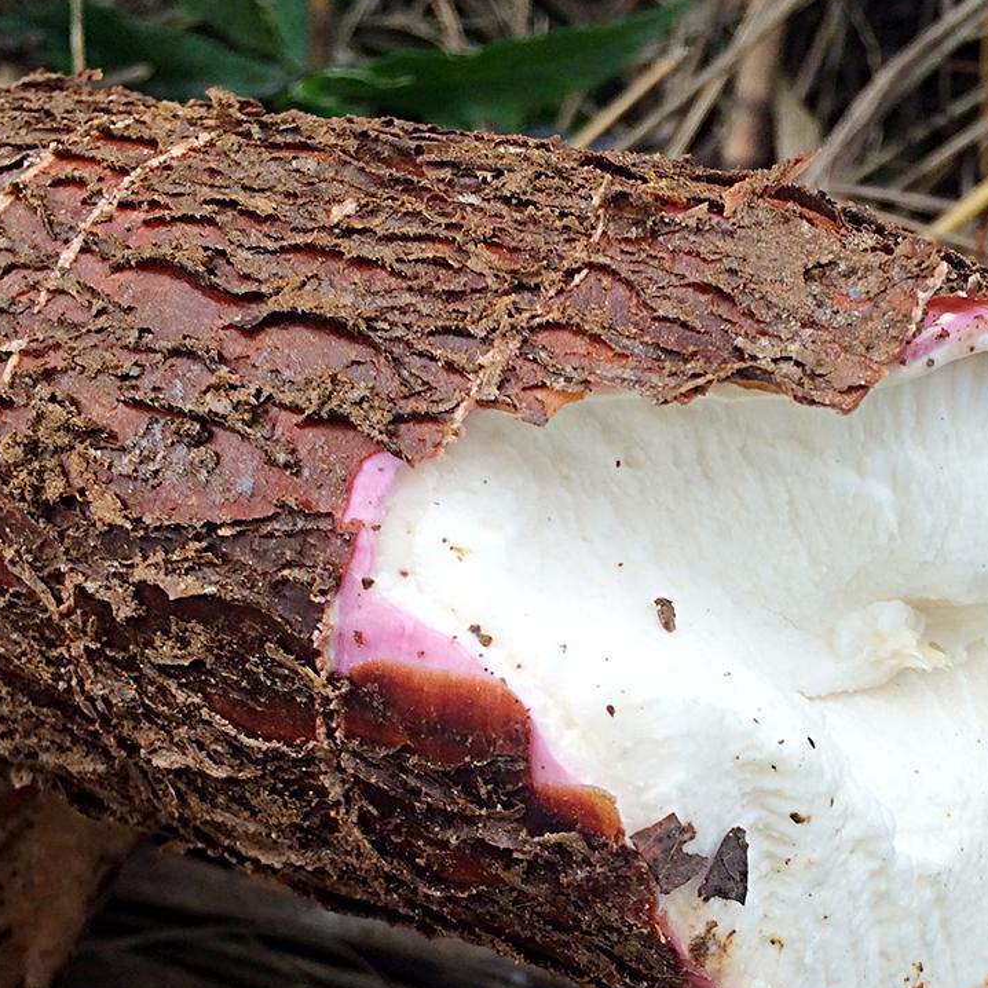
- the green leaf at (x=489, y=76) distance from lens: 0.230 m.
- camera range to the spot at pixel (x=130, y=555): 0.135 m.
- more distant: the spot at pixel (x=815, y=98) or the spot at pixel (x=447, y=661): The spot at pixel (x=815, y=98).
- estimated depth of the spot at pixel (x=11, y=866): 0.189 m.
